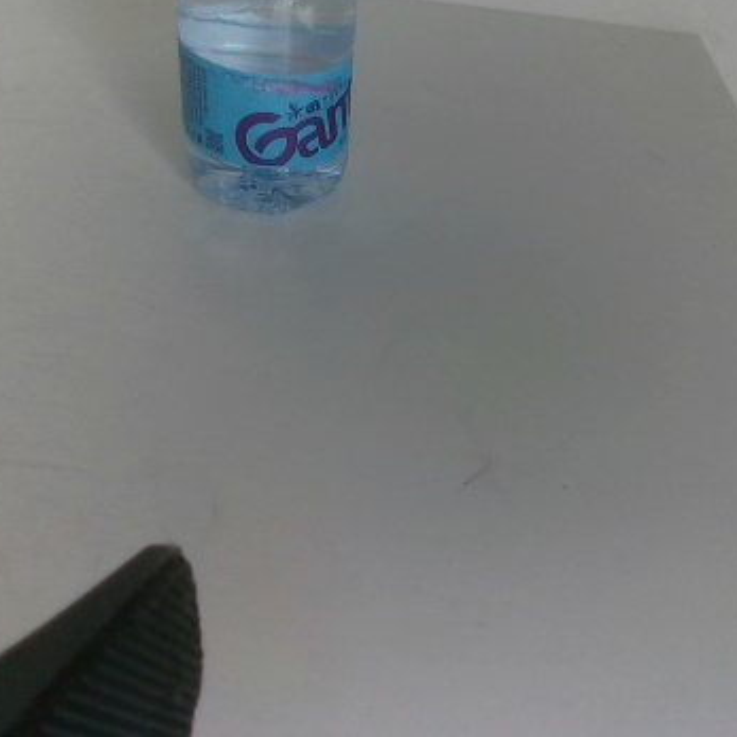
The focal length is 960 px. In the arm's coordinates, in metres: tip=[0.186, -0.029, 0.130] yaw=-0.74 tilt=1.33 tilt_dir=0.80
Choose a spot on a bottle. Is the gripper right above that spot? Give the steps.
Bottle: pixel (266, 22)
Going straight down, the gripper lands: below the image
Offset right in the image ≈ -0.070 m
Offset up in the image ≈ 0.268 m
Image right, in the arm's axes = (cos(yaw), sin(yaw)) = (cos(-0.74), sin(-0.74)) = (0.738, -0.674)
Image up, in the arm's axes = (-sin(yaw), cos(yaw)) = (0.674, 0.738)
Move = offset right × image right + offset up × image up = -0.070 × (0.738, -0.674) + 0.268 × (0.674, 0.738) = (0.129, 0.245) m
Goal = tip + move = (0.186, -0.029) + (0.129, 0.245) = (0.315, 0.216) m
Length of the move = √(0.129² + 0.245²) = 0.277 m
Lined up (within 0.02 m)? 0.277 ≥ 0.02, so no
